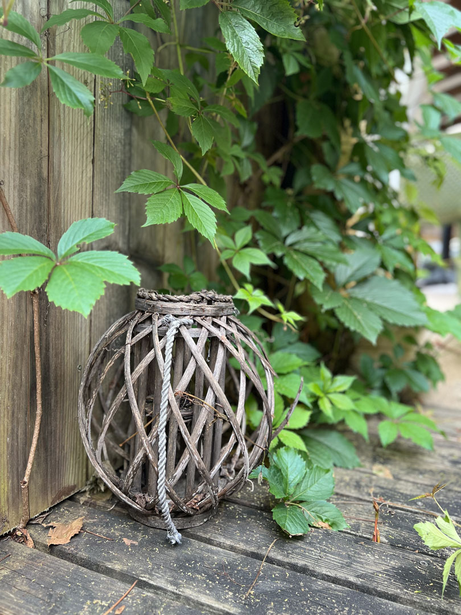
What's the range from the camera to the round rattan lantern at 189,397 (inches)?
about 29.1 in
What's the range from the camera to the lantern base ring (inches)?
about 29.7 in
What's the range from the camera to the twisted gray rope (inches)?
about 27.0 in
